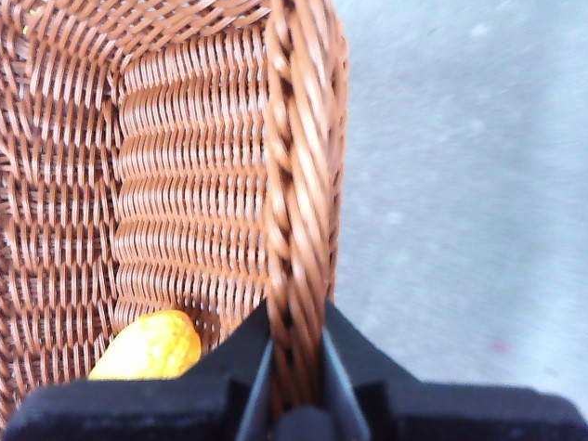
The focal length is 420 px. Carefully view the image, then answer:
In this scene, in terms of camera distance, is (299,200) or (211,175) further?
(211,175)

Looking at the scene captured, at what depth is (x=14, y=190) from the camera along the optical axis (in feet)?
0.696

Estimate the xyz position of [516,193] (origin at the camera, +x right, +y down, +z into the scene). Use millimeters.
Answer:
(176, -21, 330)

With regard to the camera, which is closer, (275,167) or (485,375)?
(275,167)

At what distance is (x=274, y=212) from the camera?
0.319ft

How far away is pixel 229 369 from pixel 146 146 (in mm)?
171

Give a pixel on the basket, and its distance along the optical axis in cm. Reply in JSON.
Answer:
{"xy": [190, 183], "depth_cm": 20.3}

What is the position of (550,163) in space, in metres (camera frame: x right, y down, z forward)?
(0.202, -0.045, 0.328)

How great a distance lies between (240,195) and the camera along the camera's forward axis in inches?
7.24

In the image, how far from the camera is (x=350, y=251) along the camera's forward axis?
0.352 m

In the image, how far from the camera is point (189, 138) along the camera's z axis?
20.5cm

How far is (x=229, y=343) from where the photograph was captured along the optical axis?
0.093 metres

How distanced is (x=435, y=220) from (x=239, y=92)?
0.706 feet

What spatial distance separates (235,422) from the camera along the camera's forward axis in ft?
0.240

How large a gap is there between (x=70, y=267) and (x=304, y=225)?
182mm

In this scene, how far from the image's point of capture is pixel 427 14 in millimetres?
382

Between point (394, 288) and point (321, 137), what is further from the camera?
point (394, 288)

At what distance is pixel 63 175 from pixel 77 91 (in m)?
0.046
